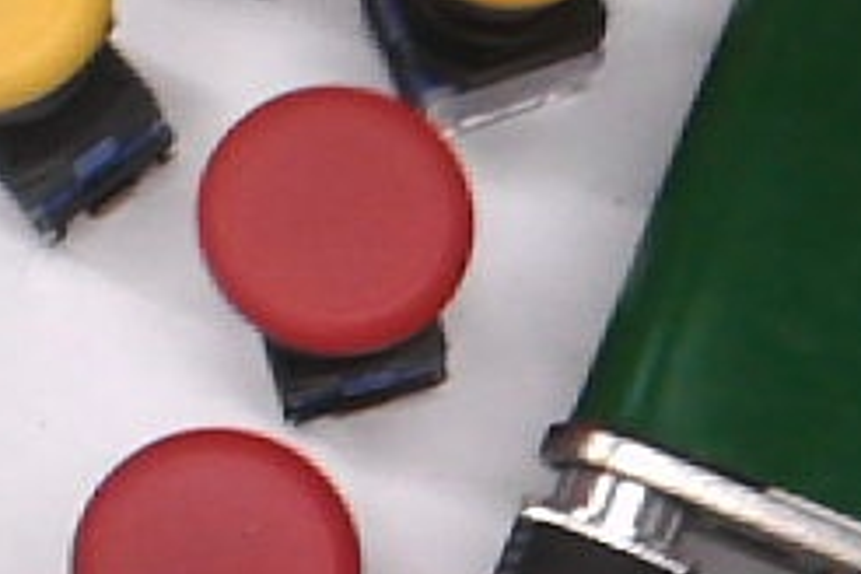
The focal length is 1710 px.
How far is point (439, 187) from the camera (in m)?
0.235
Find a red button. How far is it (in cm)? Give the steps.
Position in the image: (337, 201)
Opposite edges: (201, 222), (470, 222)
Size in the image = 470 - 201 = 269 px
Actual size: about 3.7 cm
Depth = focal length * actual size / size in the image = 1710 * 3.7 / 269 = 23.5 cm
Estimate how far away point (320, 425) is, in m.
0.305
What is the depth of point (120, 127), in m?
0.278
